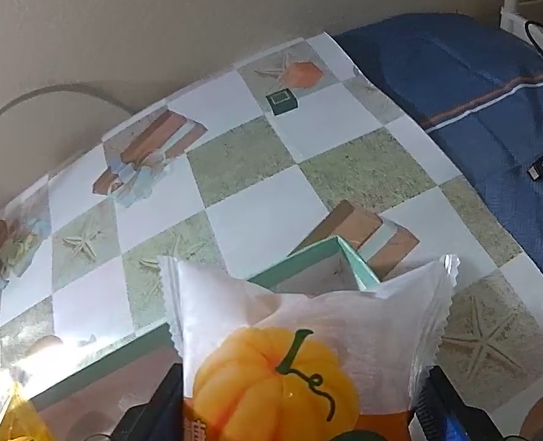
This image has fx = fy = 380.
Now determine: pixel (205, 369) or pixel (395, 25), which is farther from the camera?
Pixel (395, 25)
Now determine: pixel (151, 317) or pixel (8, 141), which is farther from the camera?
Pixel (8, 141)
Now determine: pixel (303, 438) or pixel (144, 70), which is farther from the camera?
Pixel (144, 70)
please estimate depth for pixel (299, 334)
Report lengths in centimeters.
9.0 centimetres
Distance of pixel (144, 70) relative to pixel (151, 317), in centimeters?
22.8 centimetres
